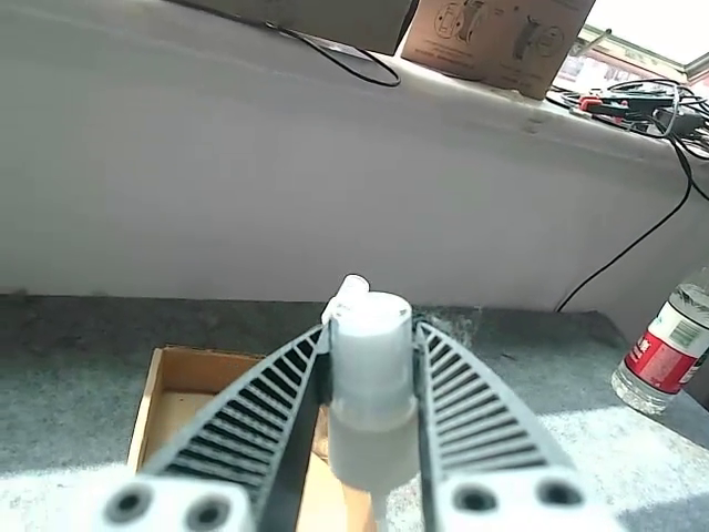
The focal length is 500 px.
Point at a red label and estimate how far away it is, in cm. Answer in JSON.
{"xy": [654, 360], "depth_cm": 55.8}
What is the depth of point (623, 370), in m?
0.592
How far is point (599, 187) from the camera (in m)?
0.629
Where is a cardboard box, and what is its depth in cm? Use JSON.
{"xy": [501, 43], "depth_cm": 51.3}
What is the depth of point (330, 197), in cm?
50.0
